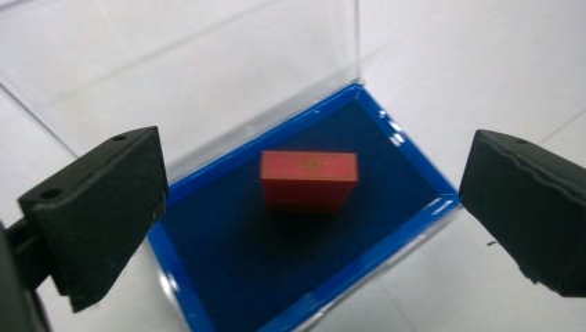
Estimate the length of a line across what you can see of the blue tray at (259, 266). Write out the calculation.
True size ≈ 13.0 cm
Opposite edges: (174, 290), (417, 150)
Apparent size = √((417 - 174)² + (290 - 150)²) = 280 px
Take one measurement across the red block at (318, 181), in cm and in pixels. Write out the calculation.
True size ≈ 3.3 cm
Opposite edges: (261, 180), (355, 183)
Apparent size = √((355 - 261)² + (183 - 180)²) = 94 px
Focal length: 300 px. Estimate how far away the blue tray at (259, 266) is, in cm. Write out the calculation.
Distance from the camera = focal length · true size / apparent size = 300 · 13.0 / 280 = 13.9 cm
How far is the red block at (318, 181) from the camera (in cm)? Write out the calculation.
Distance from the camera = focal length · true size / apparent size = 300 · 3.3 / 94 = 10.5 cm
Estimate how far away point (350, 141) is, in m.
0.155
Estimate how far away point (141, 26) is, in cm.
20.3
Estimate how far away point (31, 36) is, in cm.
19.7
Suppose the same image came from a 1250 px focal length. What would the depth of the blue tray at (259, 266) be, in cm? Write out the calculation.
Distance from the camera = focal length · true size / apparent size = 1250 · 13.0 / 280 = 58.0 cm
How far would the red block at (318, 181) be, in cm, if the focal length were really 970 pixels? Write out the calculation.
Distance from the camera = focal length · true size / apparent size = 970 · 3.3 / 94 = 34.1 cm
